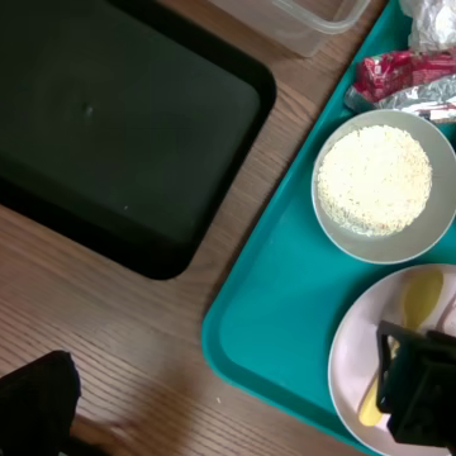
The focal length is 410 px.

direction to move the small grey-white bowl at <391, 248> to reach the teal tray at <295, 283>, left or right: left
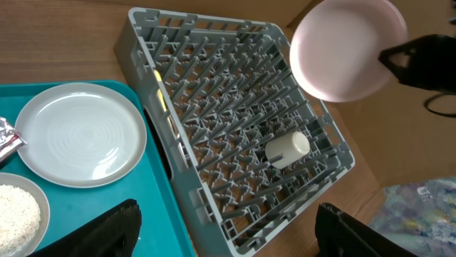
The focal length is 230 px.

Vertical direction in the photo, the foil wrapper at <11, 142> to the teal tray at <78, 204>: down.
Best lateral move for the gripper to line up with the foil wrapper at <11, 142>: left.
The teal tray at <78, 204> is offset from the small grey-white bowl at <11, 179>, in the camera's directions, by 51 millimeters to the right, 50 millimeters down and 53 millimeters forward.
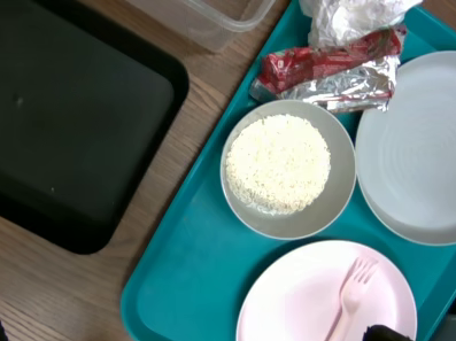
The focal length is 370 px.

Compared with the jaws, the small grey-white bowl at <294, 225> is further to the right in the image.
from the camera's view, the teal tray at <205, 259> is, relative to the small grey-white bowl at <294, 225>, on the left.
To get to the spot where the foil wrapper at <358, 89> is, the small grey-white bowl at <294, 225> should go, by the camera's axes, 47 millimeters to the right, 119 millimeters up and 33 millimeters back.
